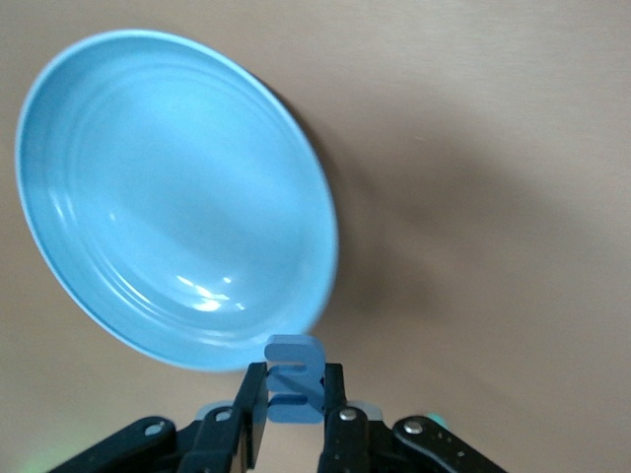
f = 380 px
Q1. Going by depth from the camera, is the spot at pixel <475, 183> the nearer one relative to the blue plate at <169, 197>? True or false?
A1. True.

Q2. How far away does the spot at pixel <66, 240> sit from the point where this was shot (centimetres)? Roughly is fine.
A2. 25 centimetres.

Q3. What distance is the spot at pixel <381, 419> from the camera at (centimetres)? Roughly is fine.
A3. 23 centimetres.

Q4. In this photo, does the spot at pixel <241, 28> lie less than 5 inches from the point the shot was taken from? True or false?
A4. False.

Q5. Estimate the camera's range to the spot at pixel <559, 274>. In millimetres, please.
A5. 202 millimetres.

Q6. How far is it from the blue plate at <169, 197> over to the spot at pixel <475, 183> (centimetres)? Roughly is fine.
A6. 17 centimetres.

